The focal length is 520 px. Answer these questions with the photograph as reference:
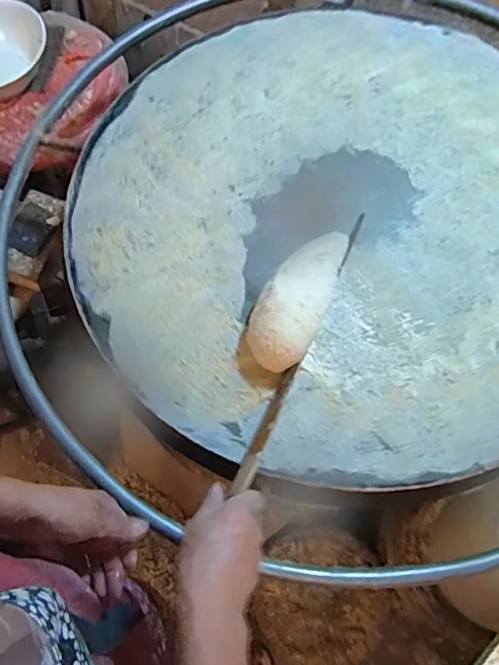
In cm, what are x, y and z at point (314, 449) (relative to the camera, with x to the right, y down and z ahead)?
(6.0, 12.3, 52.6)

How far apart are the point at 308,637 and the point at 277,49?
0.985 m

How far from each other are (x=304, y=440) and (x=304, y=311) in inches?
5.04

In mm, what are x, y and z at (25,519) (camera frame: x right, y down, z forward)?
(-196, 165, 414)

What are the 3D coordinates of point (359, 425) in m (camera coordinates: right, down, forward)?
(0.105, 0.100, 0.540)

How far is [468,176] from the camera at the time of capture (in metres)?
0.690

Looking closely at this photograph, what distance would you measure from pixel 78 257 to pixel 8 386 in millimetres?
916

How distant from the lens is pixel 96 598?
474mm

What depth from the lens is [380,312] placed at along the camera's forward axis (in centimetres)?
59.9

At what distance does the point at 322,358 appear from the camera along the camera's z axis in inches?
22.40

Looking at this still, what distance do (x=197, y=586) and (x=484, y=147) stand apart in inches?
24.05

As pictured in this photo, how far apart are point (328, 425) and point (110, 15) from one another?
1.122 meters

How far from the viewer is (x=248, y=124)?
70.2 centimetres

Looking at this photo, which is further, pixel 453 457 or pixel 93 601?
pixel 453 457

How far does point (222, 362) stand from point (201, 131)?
12.33 inches

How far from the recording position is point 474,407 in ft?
1.851

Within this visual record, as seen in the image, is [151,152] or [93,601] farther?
[151,152]

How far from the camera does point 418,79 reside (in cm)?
75.4

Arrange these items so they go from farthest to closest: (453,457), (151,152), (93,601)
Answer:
(151,152), (453,457), (93,601)

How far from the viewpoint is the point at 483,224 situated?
0.658 metres

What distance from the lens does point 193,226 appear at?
0.629m

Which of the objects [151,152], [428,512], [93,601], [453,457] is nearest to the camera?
[93,601]

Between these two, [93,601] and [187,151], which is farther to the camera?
[187,151]
